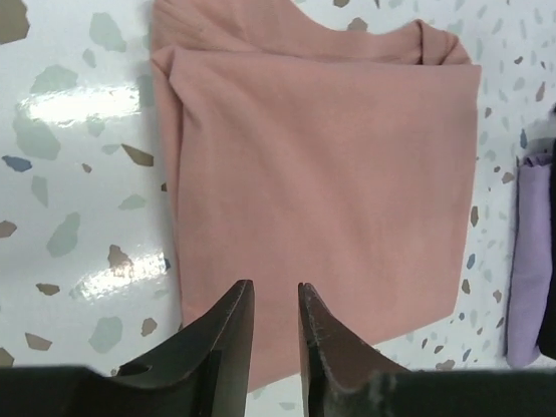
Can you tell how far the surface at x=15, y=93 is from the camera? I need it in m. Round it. 0.18
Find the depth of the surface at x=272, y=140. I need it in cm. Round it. 23
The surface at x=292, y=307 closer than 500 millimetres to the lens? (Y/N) Y.
